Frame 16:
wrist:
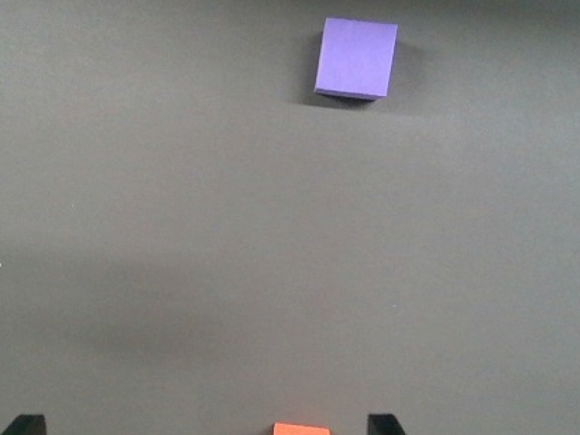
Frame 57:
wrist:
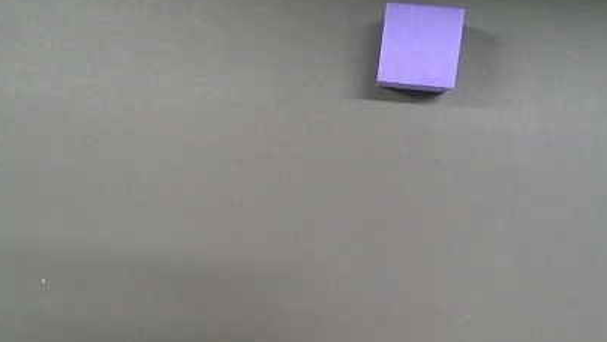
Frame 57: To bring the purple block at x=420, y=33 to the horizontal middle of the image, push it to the left.
